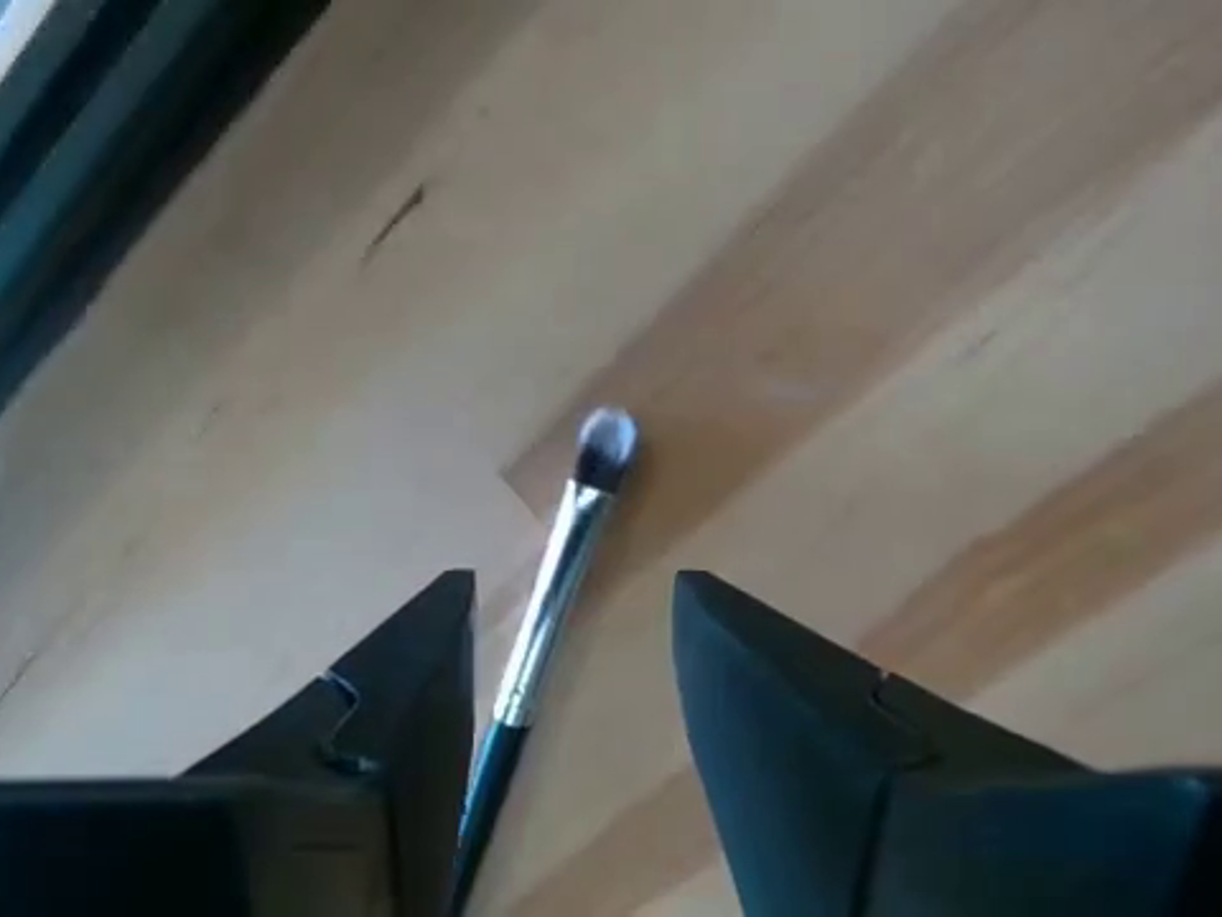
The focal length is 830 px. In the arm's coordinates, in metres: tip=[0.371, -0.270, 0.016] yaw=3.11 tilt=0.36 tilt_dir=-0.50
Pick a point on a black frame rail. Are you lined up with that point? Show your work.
Black frame rail: pixel (62, 230)
Going straight down, the gripper lands at: (616, 562)
Error right in the image ~ -0.093 m
Error up in the image ~ 0.051 m
Image right, in the arm's axes = (cos(yaw), sin(yaw)) = (cos(3.11), sin(3.11)) = (-1.000, 0.032)
Image up, in the arm's axes = (-sin(yaw), cos(yaw)) = (-0.032, -1.000)
Move = error right * image right + error up * image up = -0.093 * (-1.000, 0.032) + 0.051 * (-0.032, -1.000) = (0.091, -0.054) m
Goal = tip + move = (0.371, -0.270) + (0.091, -0.054) = (0.462, -0.324) m
Length of the move = sqrt(0.091**2 + (-0.054)**2) = 0.106 m
Lined up (within 0.02 m)? 0.106 >= 0.02, so no
